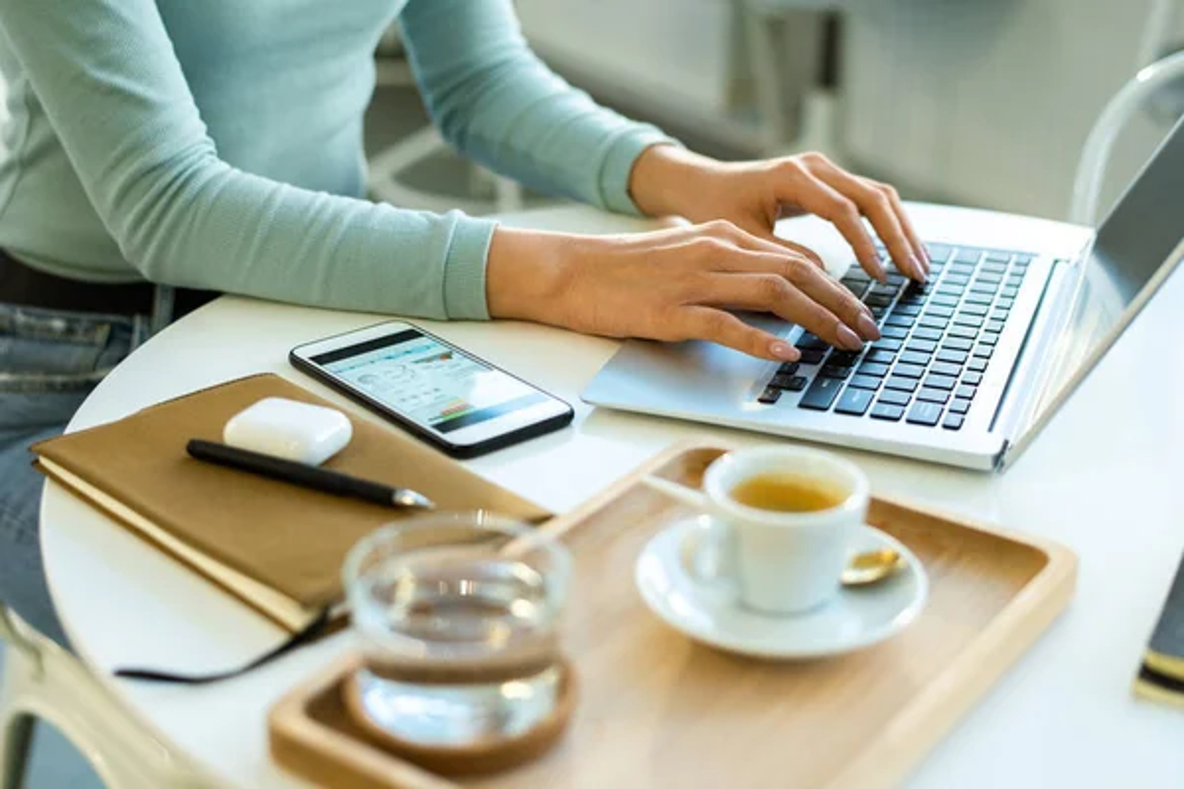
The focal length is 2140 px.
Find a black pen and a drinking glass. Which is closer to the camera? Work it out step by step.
Black pen: pixel (306, 476), depth ≈ 90.3 cm
Drinking glass: pixel (458, 628), depth ≈ 77.1 cm
Depths: 77.1 < 90.3
Closer: drinking glass
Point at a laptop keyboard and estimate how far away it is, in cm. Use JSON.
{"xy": [912, 342], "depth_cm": 108.2}
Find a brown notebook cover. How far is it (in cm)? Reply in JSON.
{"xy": [245, 505], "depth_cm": 89.2}
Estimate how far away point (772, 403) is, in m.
1.009
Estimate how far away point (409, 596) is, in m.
0.772
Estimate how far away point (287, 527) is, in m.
0.874
